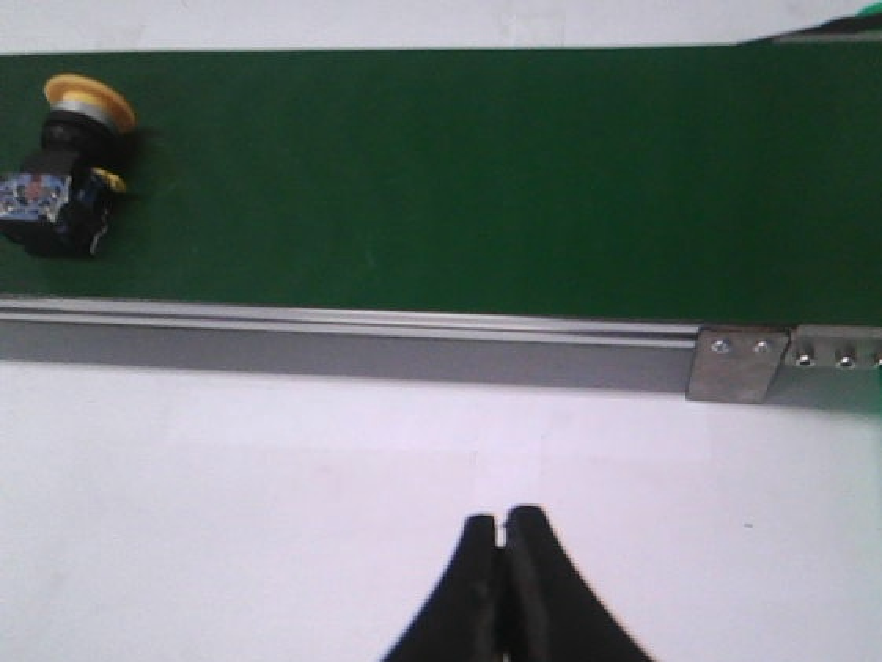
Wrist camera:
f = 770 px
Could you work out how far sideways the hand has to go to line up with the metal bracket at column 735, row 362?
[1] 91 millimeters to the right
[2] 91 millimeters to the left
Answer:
[1] 91 millimeters to the right
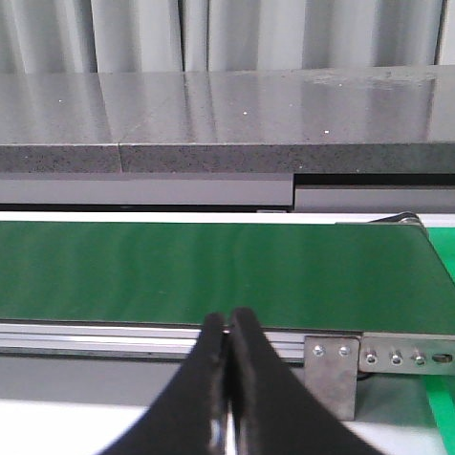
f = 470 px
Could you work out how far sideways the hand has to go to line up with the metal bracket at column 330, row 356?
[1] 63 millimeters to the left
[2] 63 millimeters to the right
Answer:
[2] 63 millimeters to the right
